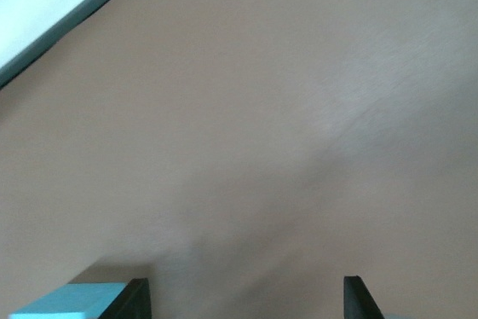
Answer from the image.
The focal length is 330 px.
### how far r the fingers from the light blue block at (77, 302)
About 183 millimeters

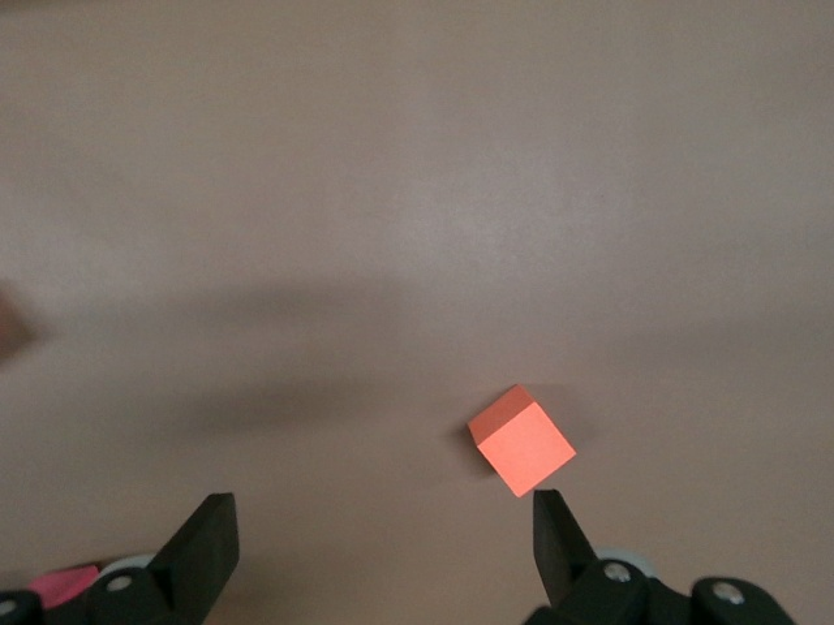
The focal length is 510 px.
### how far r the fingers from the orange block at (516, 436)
About 274 millimeters

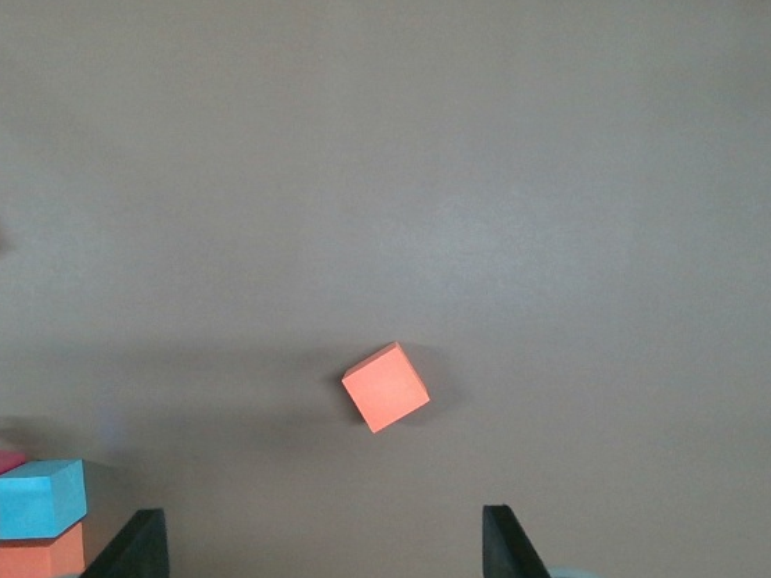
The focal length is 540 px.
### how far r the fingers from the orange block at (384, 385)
About 341 millimeters

